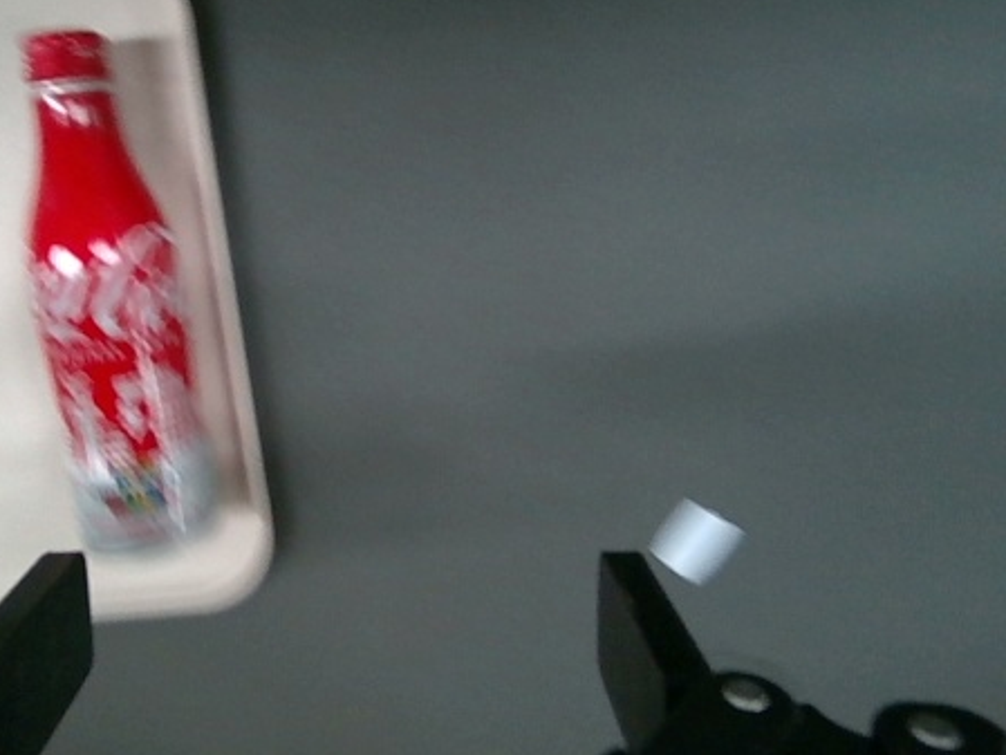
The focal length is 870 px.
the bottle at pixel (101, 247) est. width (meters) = 0.05
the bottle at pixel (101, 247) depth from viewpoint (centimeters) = 30
